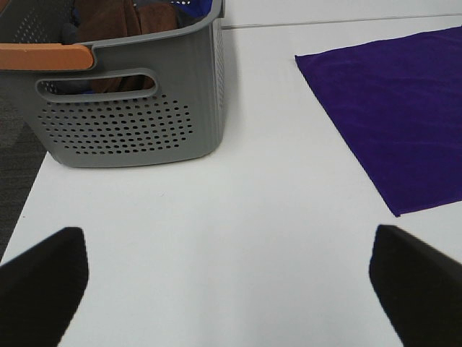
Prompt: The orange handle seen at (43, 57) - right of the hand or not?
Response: No

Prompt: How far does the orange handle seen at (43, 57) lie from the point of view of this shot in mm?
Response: 313

